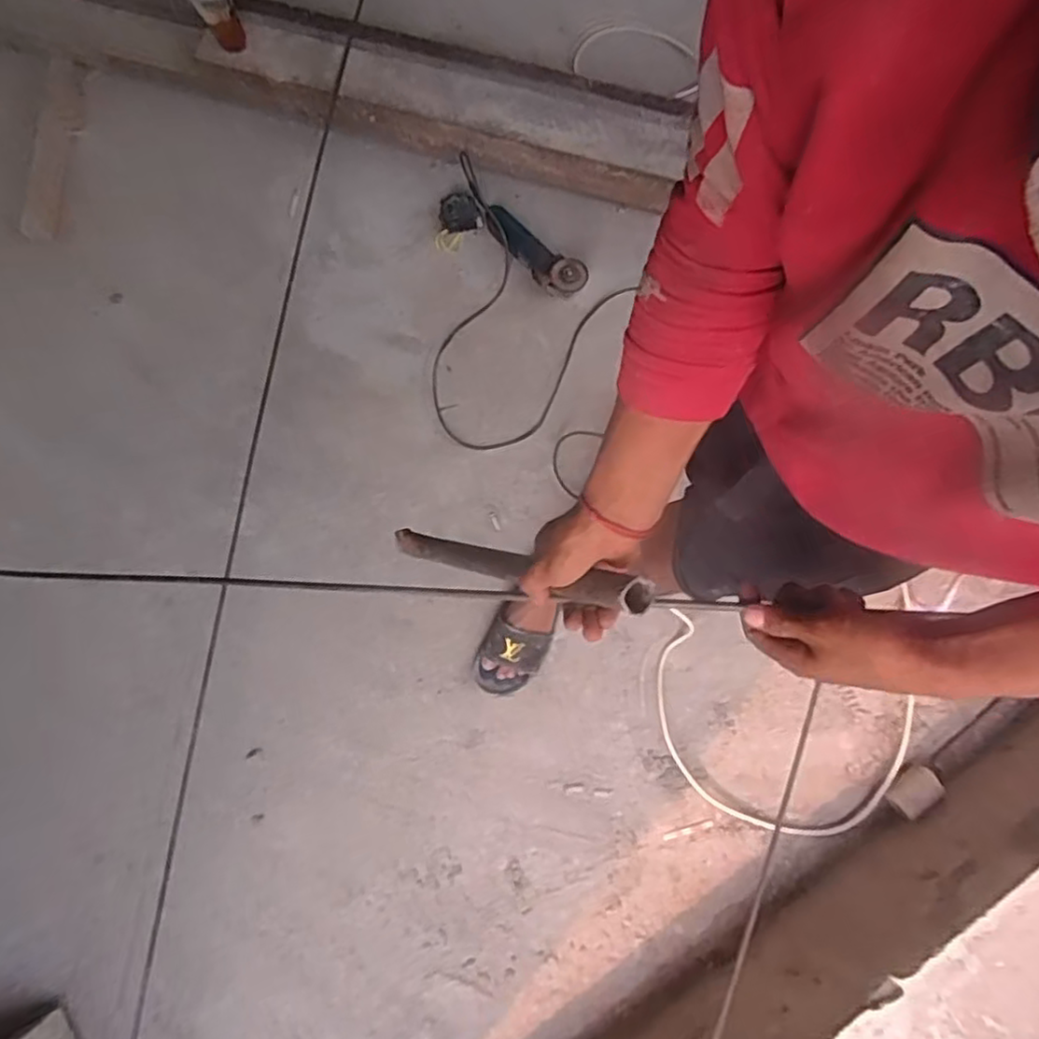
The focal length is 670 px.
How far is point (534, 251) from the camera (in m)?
1.33
